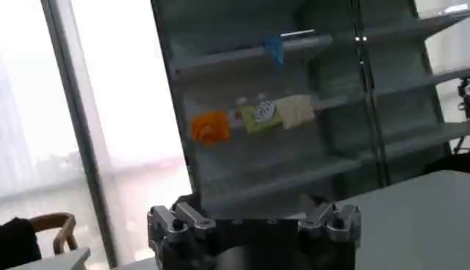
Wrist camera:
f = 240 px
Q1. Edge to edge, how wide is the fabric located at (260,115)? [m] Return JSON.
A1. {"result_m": 0.12}

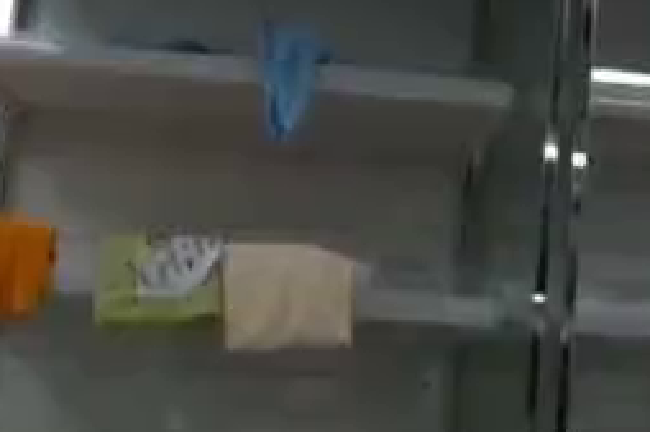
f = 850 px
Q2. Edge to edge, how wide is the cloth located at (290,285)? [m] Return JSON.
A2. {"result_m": 0.19}

